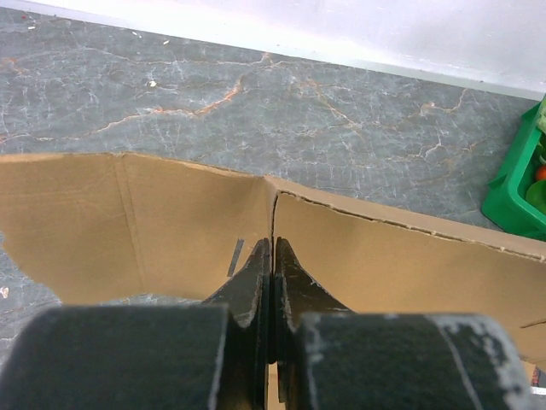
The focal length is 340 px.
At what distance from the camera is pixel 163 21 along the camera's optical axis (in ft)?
1.413

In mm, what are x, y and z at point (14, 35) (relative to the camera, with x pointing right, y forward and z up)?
(-305, 385, 197)

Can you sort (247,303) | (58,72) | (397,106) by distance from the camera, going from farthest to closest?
(397,106) > (58,72) > (247,303)

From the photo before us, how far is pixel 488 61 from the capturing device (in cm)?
49.9

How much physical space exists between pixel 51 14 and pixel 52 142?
0.180 metres

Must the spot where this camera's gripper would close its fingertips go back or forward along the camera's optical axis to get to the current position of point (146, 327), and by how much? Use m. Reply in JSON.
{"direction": "back", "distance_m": 0.117}

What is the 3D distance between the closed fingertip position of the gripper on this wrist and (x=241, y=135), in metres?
0.271

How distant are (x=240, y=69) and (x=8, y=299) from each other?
13.71 inches

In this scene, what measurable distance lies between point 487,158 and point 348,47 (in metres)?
0.249

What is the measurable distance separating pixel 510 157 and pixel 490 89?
0.142 meters

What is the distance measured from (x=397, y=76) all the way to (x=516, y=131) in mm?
197

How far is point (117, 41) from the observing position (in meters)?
0.409

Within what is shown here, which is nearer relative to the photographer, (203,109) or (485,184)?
(203,109)

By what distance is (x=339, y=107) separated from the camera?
44.1cm

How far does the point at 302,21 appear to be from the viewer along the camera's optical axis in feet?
1.444

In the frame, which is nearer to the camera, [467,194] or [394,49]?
[467,194]

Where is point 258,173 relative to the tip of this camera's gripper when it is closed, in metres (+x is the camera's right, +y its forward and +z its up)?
(-0.021, 0.233, 0.056)

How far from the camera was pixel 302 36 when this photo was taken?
457 mm

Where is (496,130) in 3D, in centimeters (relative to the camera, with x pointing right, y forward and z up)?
(31.8, 48.3, 11.0)

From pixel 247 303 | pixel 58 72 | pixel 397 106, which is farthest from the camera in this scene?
pixel 397 106

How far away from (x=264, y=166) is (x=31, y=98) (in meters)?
0.265

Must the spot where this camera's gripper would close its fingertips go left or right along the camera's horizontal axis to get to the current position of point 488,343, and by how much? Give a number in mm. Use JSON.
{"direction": "right", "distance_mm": 22}

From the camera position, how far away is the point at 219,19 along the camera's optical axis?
436 millimetres

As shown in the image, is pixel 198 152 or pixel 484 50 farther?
pixel 484 50

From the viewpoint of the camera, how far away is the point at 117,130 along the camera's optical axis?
36.8 cm

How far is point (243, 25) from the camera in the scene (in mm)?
443

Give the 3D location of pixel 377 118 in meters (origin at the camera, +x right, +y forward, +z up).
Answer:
(0.133, 0.447, 0.117)
